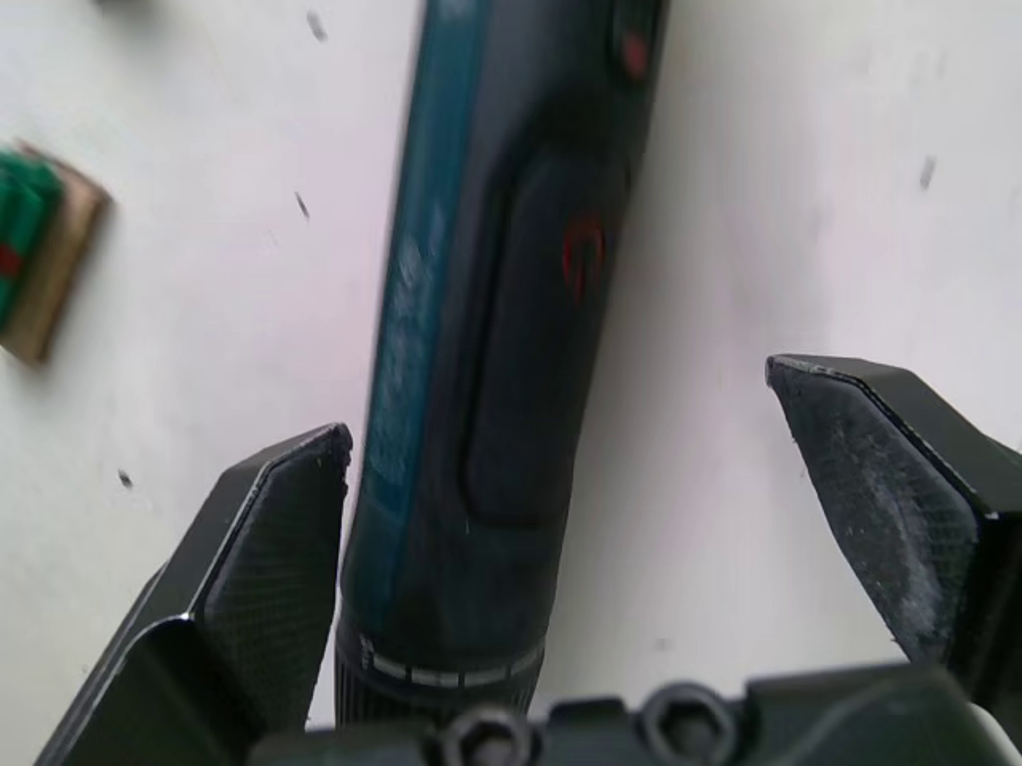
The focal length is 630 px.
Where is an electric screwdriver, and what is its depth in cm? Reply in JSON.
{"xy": [534, 88], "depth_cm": 8.3}
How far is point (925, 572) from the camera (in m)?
0.07
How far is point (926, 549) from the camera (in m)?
0.07
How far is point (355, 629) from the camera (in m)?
0.10
